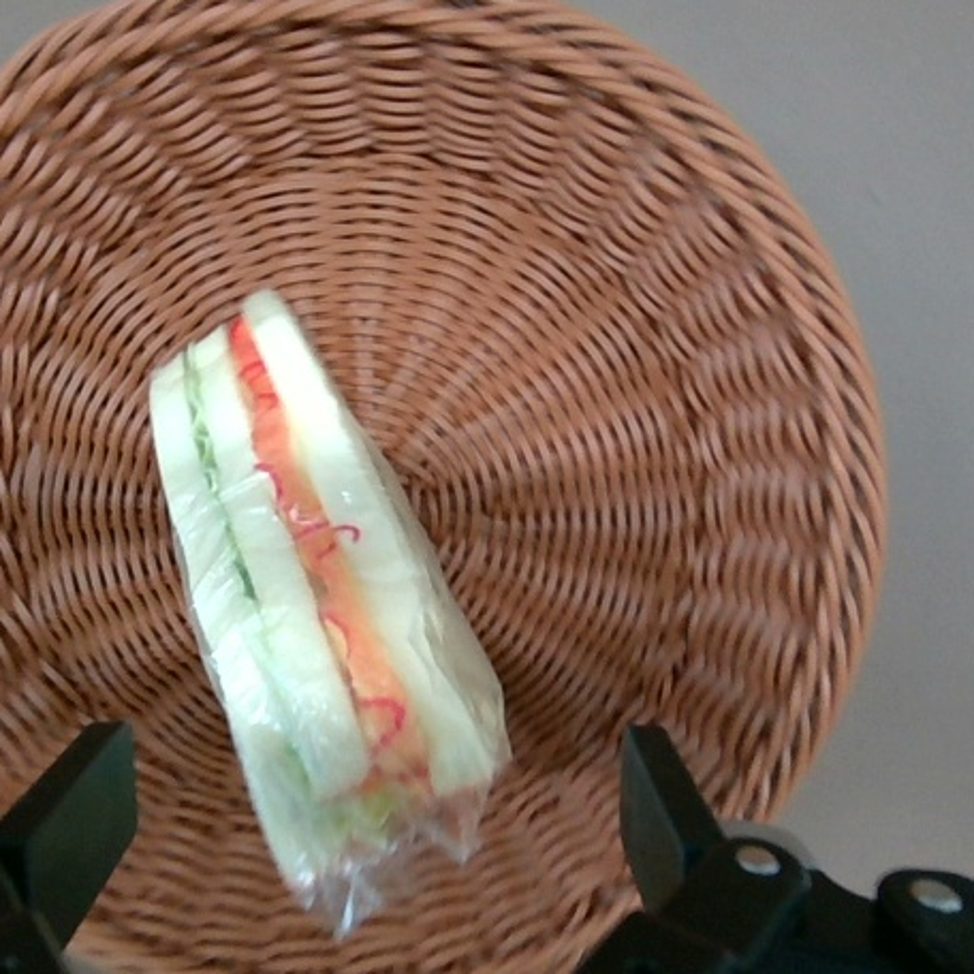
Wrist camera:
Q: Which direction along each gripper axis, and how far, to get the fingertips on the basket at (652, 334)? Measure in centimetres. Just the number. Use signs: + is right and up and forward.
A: (7.8, 7.9, 11.2)
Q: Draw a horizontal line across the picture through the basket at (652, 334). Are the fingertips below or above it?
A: below
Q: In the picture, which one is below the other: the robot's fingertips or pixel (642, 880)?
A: pixel (642, 880)
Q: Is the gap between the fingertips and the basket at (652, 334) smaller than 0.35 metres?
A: yes
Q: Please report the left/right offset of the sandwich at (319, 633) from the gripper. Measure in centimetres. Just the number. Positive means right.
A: -1.5
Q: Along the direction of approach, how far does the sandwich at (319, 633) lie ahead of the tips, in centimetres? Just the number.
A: 1.6
